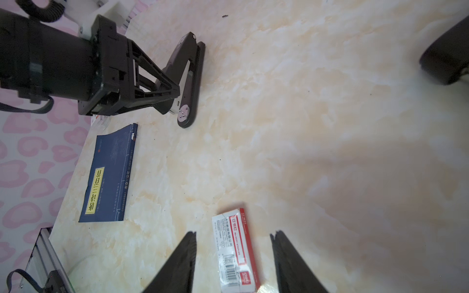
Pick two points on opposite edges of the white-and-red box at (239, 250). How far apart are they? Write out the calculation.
Real span ≈ 3.8 cm
Edges: (217, 254), (252, 249)
Span in the image = √((252 − 217)² + (254 − 249)²) = 35 px
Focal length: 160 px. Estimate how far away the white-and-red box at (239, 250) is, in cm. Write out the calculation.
Distance = focal length × real span / span in the image = 160 × 3.8 / 35 = 17.4 cm
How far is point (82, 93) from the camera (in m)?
0.158
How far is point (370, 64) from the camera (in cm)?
15.5
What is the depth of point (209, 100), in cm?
25.9
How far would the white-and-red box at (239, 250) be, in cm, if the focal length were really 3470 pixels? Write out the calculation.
Distance = focal length × real span / span in the image = 3470 × 3.8 / 35 = 376.7 cm
